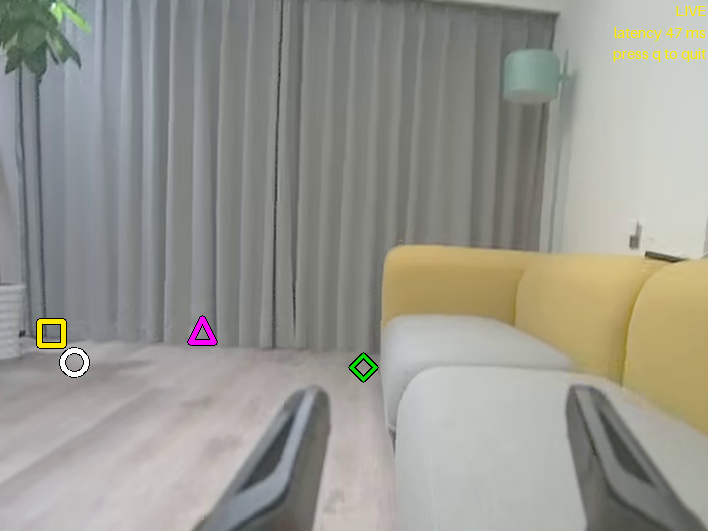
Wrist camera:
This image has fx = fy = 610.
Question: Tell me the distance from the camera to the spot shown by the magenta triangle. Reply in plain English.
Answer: It's 367 centimeters away.

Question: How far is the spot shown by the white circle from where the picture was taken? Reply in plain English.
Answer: I'd say 304 centimeters.

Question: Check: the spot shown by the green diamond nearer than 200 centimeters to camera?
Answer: Nope

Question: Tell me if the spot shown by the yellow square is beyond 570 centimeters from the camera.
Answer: Nope

